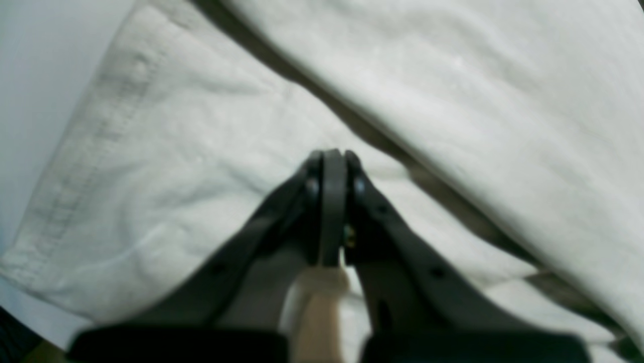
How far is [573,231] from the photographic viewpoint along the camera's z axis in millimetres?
140

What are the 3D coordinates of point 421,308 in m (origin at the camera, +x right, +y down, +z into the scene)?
(0.020, 0.027, 0.059)

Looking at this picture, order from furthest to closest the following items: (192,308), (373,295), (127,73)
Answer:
(127,73) > (373,295) > (192,308)

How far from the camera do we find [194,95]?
0.424 ft

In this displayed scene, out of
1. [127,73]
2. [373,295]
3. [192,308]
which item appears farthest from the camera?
[127,73]

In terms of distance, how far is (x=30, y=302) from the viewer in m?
0.130

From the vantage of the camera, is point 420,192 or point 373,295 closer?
point 373,295

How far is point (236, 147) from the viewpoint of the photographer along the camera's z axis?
5.20 inches

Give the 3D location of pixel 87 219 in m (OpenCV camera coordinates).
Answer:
(-0.114, 0.016, 0.128)

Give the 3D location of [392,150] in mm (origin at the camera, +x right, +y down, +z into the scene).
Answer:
(34, -18, 143)

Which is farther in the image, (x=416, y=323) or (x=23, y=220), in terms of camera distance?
(x=23, y=220)

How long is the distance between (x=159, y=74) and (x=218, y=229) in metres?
0.077

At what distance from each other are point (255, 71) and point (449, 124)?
97 mm

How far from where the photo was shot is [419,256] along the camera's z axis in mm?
68

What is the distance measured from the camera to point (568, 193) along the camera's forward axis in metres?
0.139

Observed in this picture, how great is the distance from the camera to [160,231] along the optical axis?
0.133 meters

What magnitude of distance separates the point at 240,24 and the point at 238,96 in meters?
0.033

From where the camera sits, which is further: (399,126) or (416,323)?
(399,126)

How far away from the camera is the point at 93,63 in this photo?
4.67 inches

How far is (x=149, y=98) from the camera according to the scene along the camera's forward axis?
0.126 metres

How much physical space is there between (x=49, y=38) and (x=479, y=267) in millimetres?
232

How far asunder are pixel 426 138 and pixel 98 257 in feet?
0.554

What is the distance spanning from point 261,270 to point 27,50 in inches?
5.54
